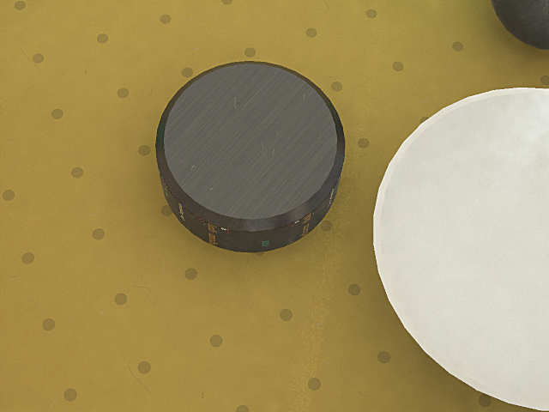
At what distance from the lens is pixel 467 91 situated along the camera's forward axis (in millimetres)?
481

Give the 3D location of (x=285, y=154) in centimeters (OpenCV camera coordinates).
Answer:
(0.5, -2.3, 42.6)

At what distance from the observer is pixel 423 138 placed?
0.429 metres

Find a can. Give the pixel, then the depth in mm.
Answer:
[250, 155], 425 mm

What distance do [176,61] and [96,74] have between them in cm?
4.0

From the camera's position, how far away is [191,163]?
423mm

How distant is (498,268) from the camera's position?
0.441 meters

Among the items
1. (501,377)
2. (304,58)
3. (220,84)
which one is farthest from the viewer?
(304,58)

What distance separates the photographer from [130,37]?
487 millimetres

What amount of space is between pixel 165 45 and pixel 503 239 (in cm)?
19.1

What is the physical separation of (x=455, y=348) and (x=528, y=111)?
0.115 metres

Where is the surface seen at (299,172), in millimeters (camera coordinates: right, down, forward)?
(11, -14, 422)

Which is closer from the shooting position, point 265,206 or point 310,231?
point 265,206

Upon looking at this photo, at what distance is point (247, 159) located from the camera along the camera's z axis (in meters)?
0.424

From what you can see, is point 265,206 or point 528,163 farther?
point 528,163

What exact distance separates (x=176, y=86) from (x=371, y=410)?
18.3 cm

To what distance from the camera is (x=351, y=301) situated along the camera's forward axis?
437mm

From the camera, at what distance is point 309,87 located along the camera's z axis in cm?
43.9
